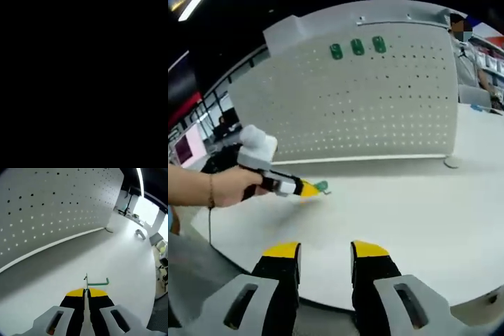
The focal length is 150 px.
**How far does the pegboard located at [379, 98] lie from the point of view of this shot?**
0.327 meters

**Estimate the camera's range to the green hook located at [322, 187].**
0.329 meters

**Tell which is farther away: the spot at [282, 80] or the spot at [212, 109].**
the spot at [212, 109]

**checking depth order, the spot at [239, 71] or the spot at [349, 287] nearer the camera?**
the spot at [349, 287]

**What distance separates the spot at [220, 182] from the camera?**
0.190 meters

